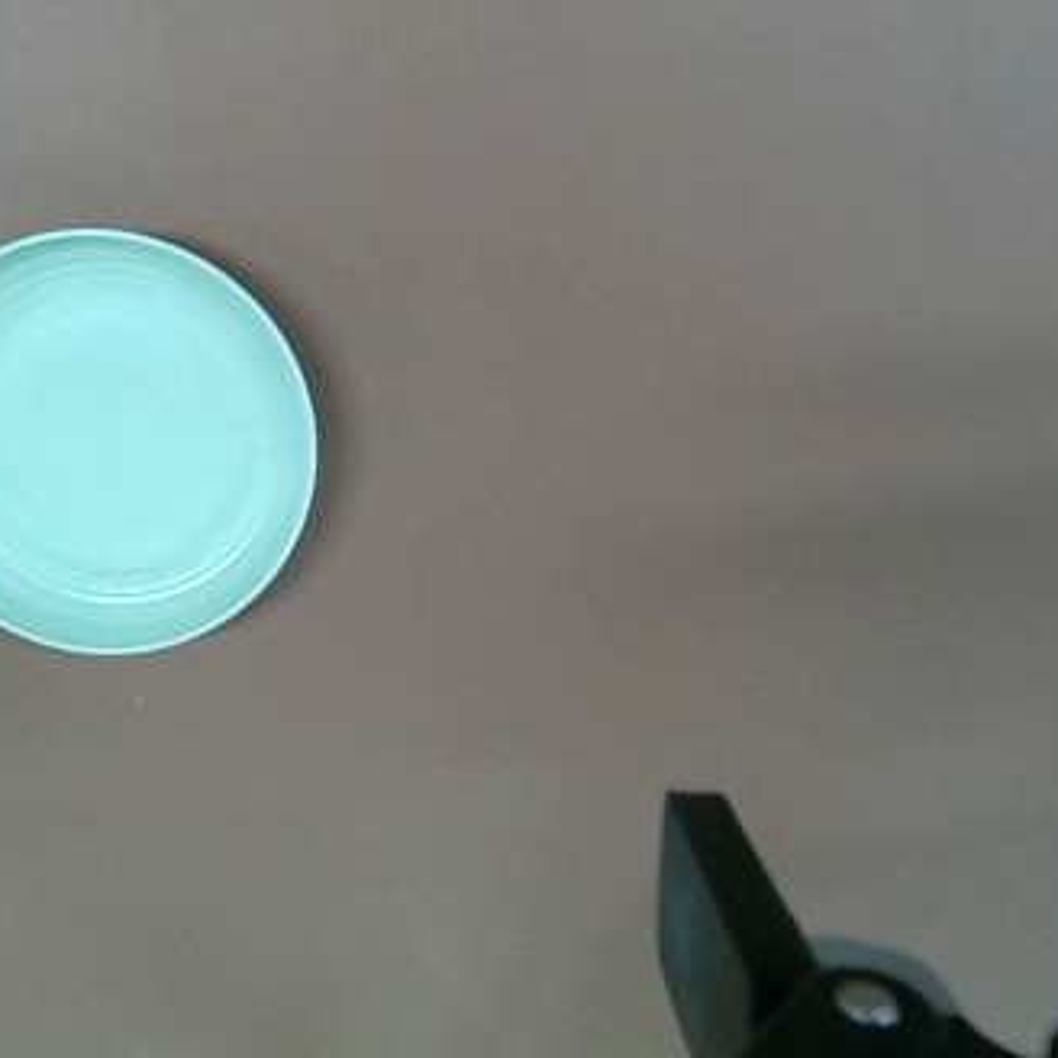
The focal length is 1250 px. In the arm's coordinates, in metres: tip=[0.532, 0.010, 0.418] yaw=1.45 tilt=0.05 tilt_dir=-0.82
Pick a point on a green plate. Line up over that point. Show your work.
Green plate: pixel (98, 437)
Spot straight below the gripper: (387, 354)
Error right in the image ≈ -0.136 m
Error up in the image ≈ -0.038 m
Image right, in the arm's axes = (cos(yaw), sin(yaw)) = (cos(1.45), sin(1.45)) = (0.121, 0.993)
Image up, in the arm's axes = (-sin(yaw), cos(yaw)) = (-0.993, 0.121)
Move = error right * image right + error up * image up = -0.136 * (0.121, 0.993) + (-0.038) * (-0.993, 0.121) = (0.021, -0.140) m
New position = tip + move = (0.532, 0.010) + (0.021, -0.140) = (0.553, -0.130) m
Distance to move = sqrt(0.021^2 + (-0.140)^2) = 0.142 m
Lined up before moving (within 0.02 m)? 0.142 >= 0.02, so no
